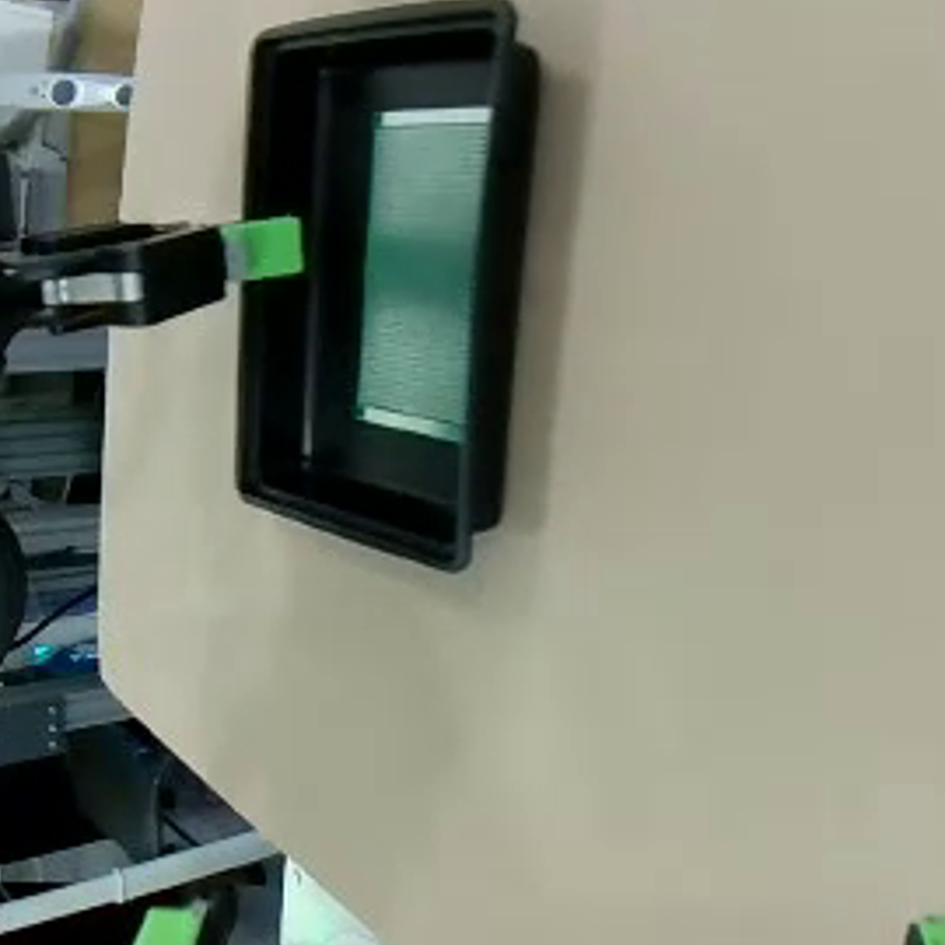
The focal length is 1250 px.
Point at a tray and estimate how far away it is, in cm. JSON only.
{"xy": [390, 120], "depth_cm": 45.4}
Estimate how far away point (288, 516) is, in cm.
49.2
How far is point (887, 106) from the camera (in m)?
0.308
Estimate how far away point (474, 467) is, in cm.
41.7
